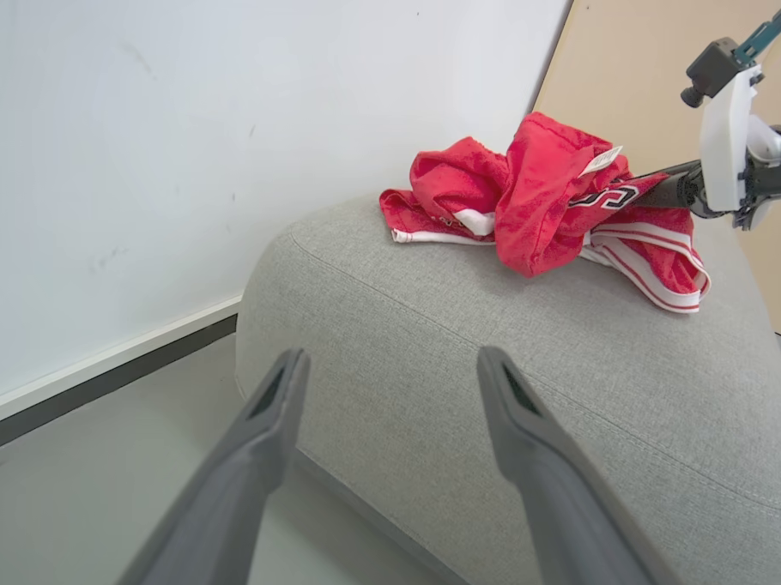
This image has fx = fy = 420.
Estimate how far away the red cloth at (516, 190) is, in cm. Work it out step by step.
Real span ≈ 25.8 cm
Edge pixels: (413, 162), (691, 238)
Span in the image = sqrt((691 - 413)^2 + (238 - 162)^2) = 288 px
Distance from the camera = focal length * real span / span in the image = 420 * 25.8 / 288 = 37.6 cm
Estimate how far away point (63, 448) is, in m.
0.520
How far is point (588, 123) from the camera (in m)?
1.327
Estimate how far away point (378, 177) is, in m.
0.924
